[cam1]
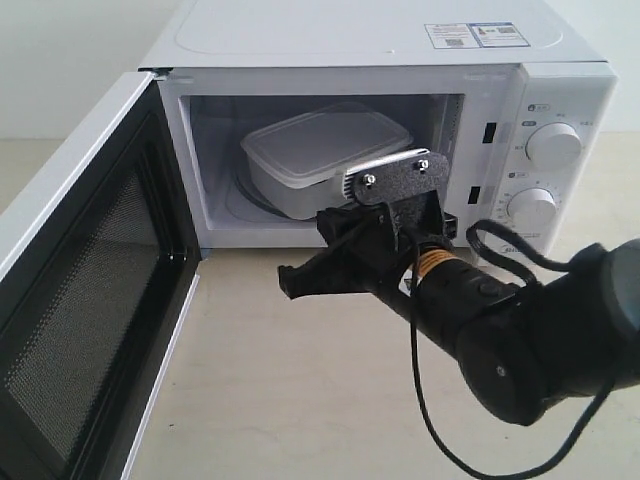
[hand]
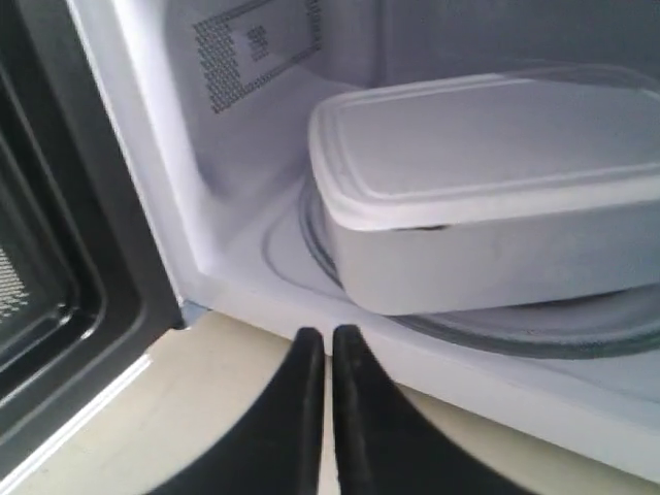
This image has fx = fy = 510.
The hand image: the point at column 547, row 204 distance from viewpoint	19.6 centimetres
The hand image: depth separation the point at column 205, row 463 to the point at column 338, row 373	2.7 centimetres
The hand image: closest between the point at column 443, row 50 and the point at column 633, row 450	the point at column 633, row 450
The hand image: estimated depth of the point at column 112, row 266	26.6 centimetres
